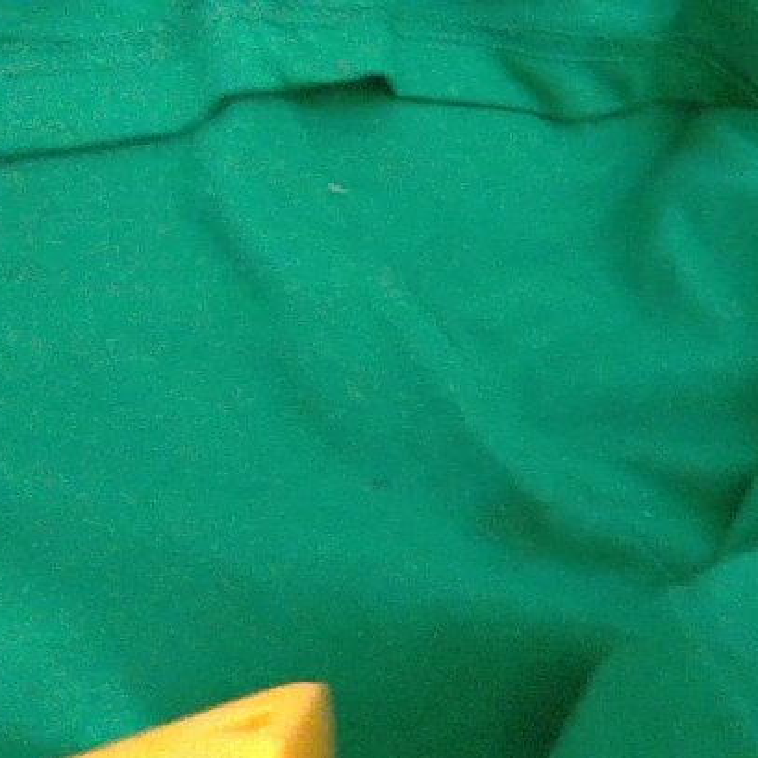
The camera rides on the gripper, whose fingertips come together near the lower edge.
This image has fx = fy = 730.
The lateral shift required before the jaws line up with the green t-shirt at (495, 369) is 6 millimetres to the right.
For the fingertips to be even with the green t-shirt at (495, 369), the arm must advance 84 millimetres.
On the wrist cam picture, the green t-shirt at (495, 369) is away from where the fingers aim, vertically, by 17 millimetres up.
